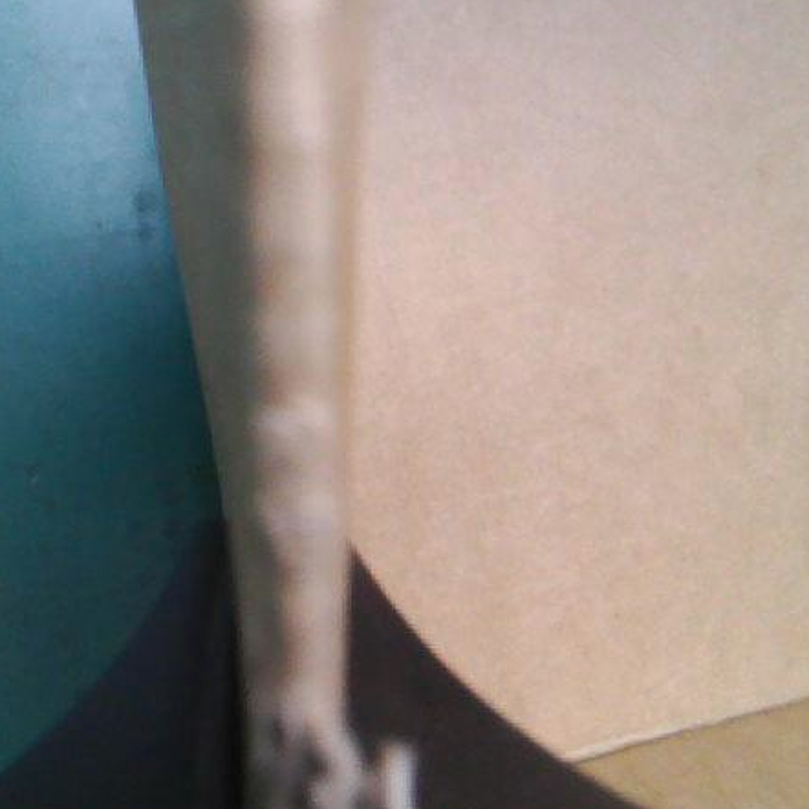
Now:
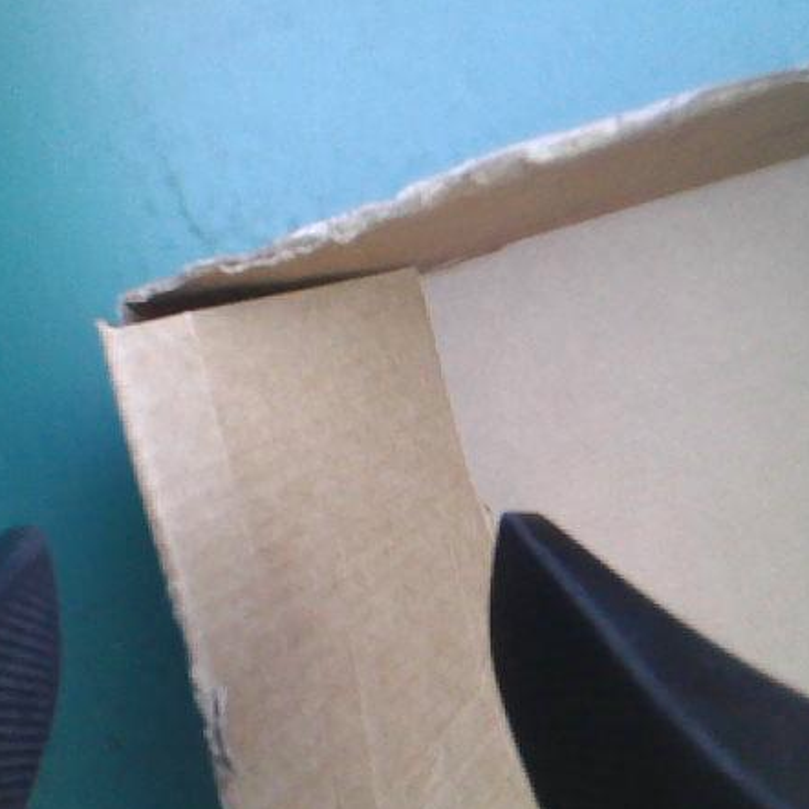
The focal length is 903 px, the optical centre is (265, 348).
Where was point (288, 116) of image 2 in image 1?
out of view
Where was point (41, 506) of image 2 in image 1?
out of view
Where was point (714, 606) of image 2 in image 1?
[684, 435]
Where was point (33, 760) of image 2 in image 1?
on the gripper
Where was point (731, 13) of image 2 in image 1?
out of view
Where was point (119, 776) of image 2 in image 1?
out of view
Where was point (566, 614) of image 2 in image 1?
on the gripper
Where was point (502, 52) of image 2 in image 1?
out of view
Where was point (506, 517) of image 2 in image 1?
on the gripper
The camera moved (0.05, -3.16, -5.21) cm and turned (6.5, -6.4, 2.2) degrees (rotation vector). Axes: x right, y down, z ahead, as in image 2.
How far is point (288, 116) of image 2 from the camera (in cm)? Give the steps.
Match in image 1: out of view, so can't triangulate
Depth ≈ 26.0 cm
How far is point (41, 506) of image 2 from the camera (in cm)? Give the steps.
Match in image 1: out of view, so can't triangulate
Depth ≈ 25.6 cm
